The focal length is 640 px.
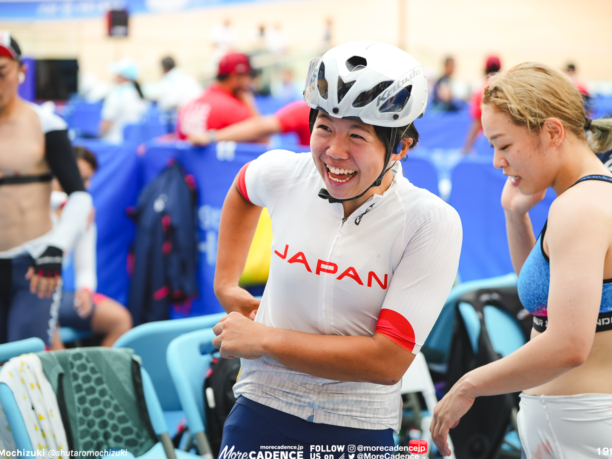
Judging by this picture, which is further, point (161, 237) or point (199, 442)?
point (161, 237)

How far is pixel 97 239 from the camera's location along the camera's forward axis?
496 centimetres

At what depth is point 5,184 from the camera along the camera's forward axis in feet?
10.5

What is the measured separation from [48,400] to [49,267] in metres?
0.99

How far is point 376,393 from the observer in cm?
157

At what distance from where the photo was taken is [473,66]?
78.0ft

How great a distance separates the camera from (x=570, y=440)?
1633 millimetres

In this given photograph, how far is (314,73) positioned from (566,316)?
821mm

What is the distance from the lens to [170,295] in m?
4.69

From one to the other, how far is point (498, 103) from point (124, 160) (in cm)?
387

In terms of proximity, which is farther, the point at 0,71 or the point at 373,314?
the point at 0,71

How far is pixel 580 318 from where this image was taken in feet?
4.77

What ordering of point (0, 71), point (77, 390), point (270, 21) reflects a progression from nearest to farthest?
1. point (77, 390)
2. point (0, 71)
3. point (270, 21)

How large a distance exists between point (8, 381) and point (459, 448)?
1.91 metres

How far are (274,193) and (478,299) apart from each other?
185cm

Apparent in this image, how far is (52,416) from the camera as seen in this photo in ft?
7.57

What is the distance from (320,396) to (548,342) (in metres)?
0.55

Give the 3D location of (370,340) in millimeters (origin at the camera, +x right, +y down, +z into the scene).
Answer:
(145, 251, 1450)

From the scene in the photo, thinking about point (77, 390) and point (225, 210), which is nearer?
point (225, 210)

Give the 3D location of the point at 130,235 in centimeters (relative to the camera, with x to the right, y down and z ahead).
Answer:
(-139, 5, 510)

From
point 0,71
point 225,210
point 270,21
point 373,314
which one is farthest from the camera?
point 270,21

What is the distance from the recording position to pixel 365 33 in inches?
1012

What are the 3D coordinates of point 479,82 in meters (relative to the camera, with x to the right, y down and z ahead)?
(5.81, -4.94, 21.27)
